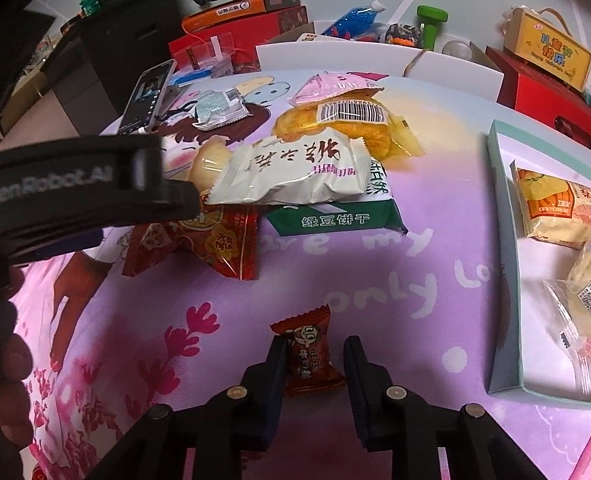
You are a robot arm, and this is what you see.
Operator: is the camera less than 5.8 cm away from the surface at (469, 371)
Reply YES or NO.
Robot: NO.
Operator: Estimate the distance from the camera to the surface at (337, 130).
Robot: 14.9 cm.
Operator: What distance separates the surface at (508, 117) from the camera?
Robot: 23.1 cm.
Operator: How far does the surface at (271, 459) lie from the point of view of this shot?
Robot: 8.9 cm.
Operator: What's the depth to the surface at (202, 248)?
Robot: 13.4 cm.
